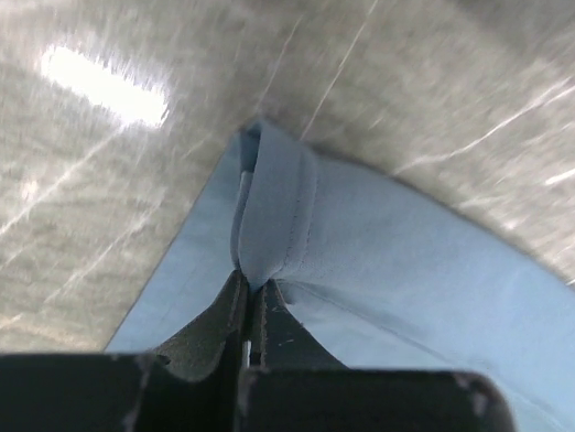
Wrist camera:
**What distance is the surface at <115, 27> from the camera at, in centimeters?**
Approximately 15.0 centimeters.

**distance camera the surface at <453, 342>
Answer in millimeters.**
Approximately 274 millimeters.

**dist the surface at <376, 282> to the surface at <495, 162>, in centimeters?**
Approximately 8.2 centimeters.

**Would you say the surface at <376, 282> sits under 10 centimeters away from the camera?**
No.

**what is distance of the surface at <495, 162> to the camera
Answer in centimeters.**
Approximately 20.3 centimeters.

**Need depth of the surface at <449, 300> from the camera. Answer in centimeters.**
Approximately 25.2 centimeters.

